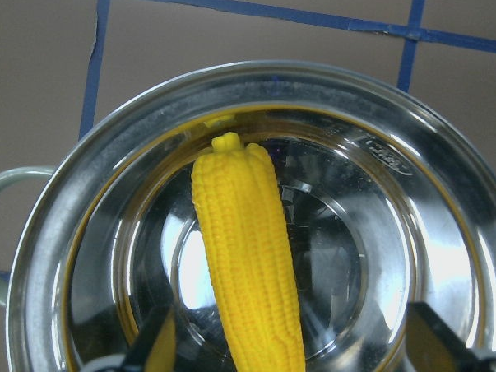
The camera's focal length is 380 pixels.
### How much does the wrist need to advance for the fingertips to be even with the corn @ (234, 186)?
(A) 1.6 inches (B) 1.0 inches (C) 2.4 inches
A

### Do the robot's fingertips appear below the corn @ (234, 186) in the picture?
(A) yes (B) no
A

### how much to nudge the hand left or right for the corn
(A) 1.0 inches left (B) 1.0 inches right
A

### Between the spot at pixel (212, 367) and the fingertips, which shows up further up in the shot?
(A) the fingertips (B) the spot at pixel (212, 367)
A

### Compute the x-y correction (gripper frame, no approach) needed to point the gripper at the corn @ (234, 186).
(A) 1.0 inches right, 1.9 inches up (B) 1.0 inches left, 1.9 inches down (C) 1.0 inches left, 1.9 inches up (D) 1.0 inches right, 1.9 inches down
C

